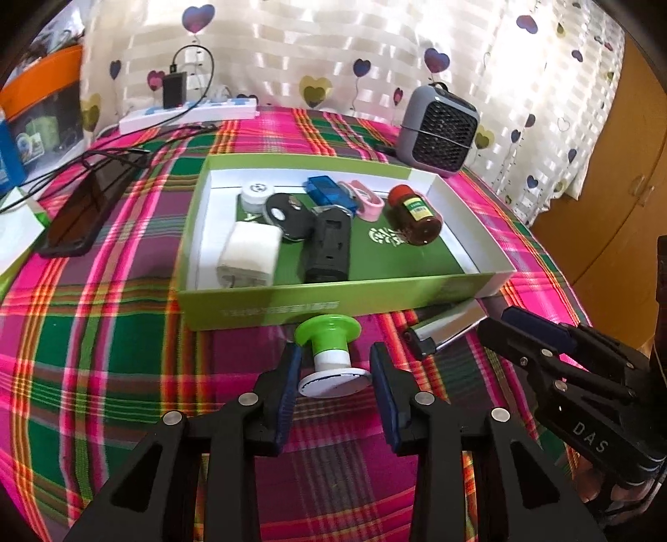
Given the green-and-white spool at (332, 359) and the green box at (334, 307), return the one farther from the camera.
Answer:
The green box is farther.
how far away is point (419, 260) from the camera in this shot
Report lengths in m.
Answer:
I'd estimate 0.204 m.
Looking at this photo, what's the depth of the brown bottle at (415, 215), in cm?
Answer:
About 19.8 cm from the camera.
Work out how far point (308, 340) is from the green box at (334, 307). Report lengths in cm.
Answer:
I'd say 2.4 cm.
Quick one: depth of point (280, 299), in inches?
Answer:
Roughly 4.7 in.
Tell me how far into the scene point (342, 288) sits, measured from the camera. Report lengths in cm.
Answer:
Estimated at 12.5 cm.
